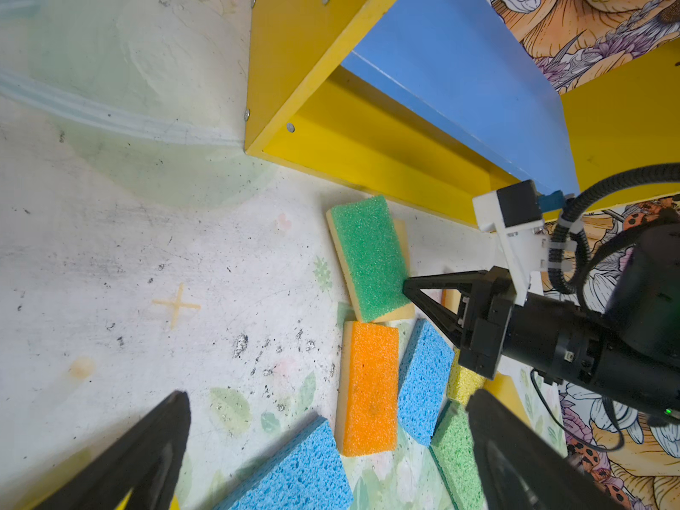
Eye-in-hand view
**A guess about which side of the blue sponge at pixel column 302, row 477 the green sponge at pixel column 452, row 443 is on turned out incorrect. Which side was guessed, right or left?**
Left.

**Of the two upright gridlines in a rule-of-thirds overlay, which one, left or right, is more distant from the green sponge at pixel column 452, row 443?**
Left.

**If the camera may only move in a straight line, which of the green sponge at pixel column 452, row 443 or the blue sponge at pixel column 302, row 477 is the longer trip to bump?**
The green sponge.

**Once the picture is rotated 180 degrees, which would have the smaller top-origin y pixel value, the orange rectangular sponge at pixel column 367, row 390 or the blue sponge at pixel column 302, row 477?**
The blue sponge.

